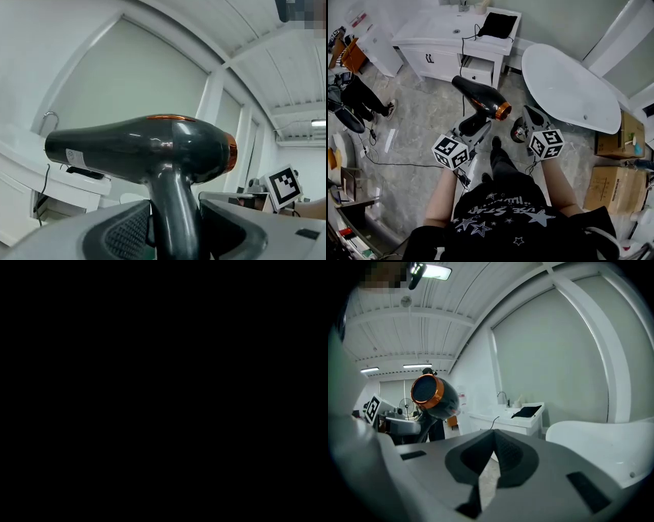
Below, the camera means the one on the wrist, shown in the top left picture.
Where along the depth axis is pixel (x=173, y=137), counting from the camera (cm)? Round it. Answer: 11 centimeters
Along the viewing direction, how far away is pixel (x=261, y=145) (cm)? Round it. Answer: 178 centimeters
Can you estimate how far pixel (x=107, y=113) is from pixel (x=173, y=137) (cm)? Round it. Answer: 105 centimeters
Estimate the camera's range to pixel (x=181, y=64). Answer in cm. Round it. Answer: 141 centimeters
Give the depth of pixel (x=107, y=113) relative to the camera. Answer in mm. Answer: 1015 millimeters
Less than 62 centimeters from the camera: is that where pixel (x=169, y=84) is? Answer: Nope
